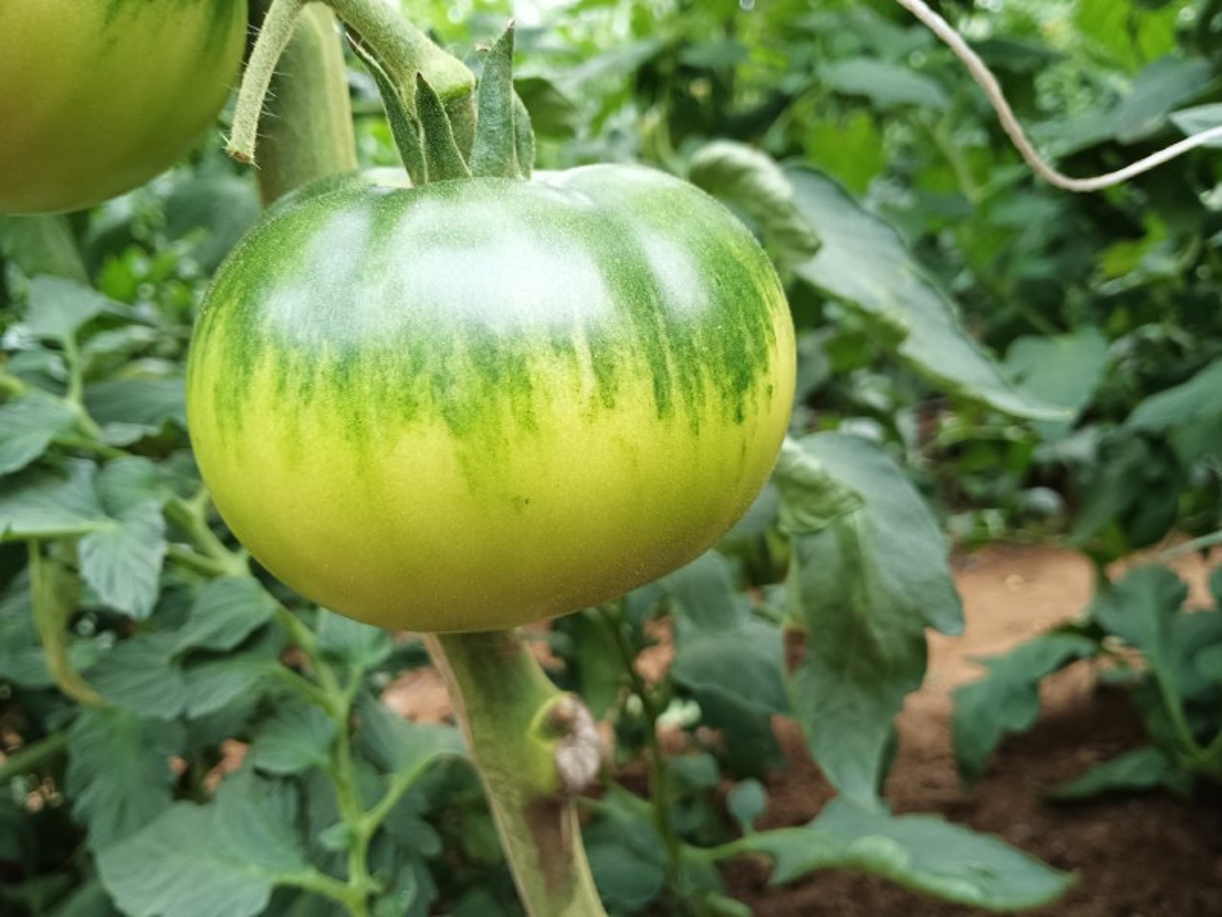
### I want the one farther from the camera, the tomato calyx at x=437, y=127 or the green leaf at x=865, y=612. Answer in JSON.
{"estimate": "green leaf"}

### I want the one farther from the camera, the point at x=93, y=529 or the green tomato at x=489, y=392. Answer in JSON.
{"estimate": "point at x=93, y=529"}

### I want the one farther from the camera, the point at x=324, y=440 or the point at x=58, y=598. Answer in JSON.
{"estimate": "point at x=58, y=598"}

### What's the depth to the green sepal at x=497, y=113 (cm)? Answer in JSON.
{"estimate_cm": 24.1}

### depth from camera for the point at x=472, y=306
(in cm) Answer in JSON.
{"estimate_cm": 22.2}

